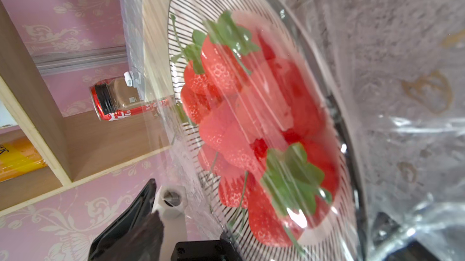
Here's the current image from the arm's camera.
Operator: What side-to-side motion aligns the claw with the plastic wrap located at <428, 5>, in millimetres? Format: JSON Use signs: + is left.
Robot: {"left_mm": -54}
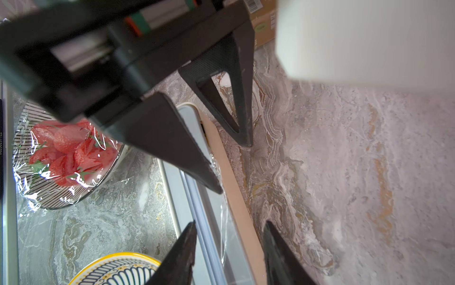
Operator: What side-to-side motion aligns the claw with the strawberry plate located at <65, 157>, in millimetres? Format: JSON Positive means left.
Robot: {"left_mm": 202}
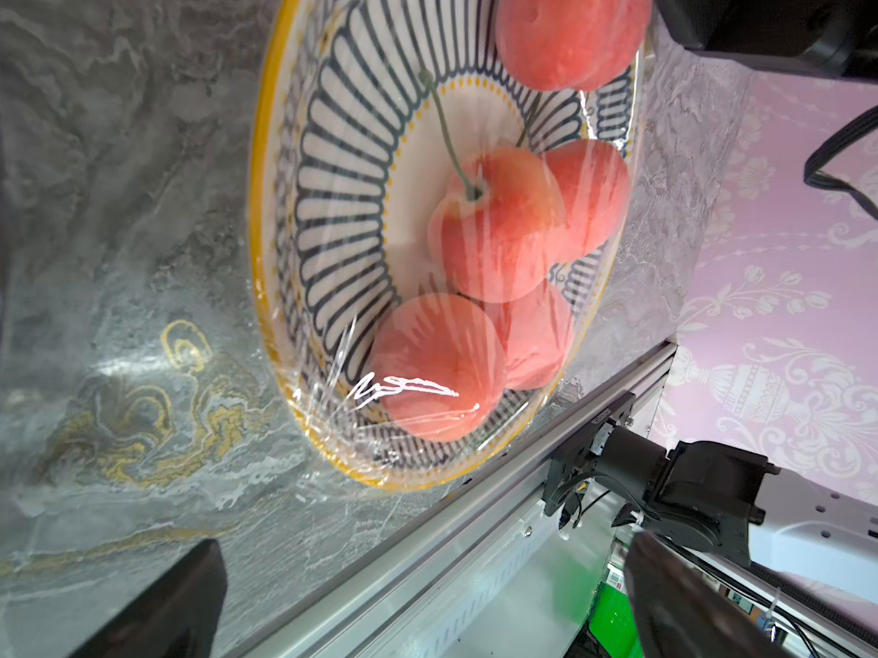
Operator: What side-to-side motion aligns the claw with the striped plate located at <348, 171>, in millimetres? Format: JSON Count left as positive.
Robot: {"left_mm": 24}
